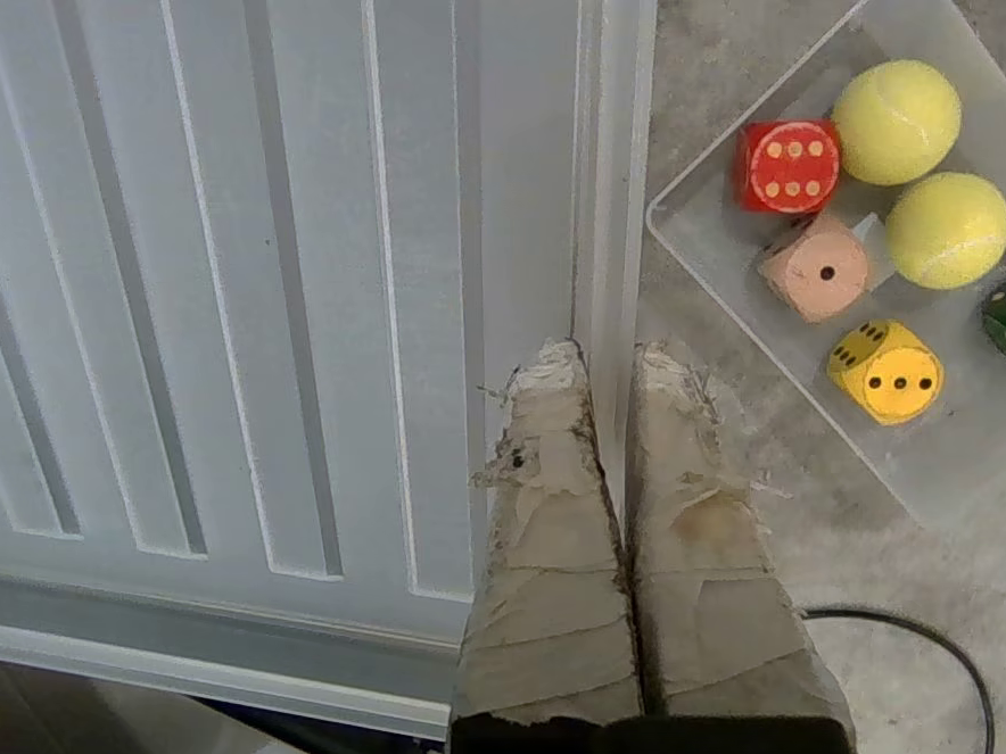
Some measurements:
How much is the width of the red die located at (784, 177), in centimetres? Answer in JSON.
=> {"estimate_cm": 5.4}
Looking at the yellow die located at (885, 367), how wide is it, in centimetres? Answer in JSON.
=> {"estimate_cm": 6.3}
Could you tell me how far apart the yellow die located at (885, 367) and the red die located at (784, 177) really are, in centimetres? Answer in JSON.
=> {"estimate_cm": 12.6}
